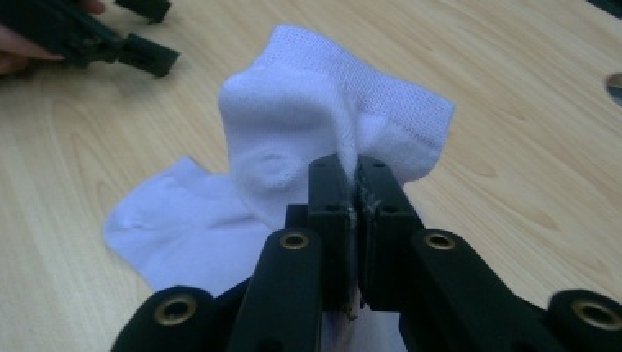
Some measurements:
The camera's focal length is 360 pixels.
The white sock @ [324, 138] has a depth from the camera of 0.110 metres.
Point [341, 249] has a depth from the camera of 0.079 metres.
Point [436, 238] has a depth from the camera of 0.072 metres.
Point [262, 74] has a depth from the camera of 0.106 metres.
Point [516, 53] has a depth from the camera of 0.321 metres.
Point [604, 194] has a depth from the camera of 0.250 metres.
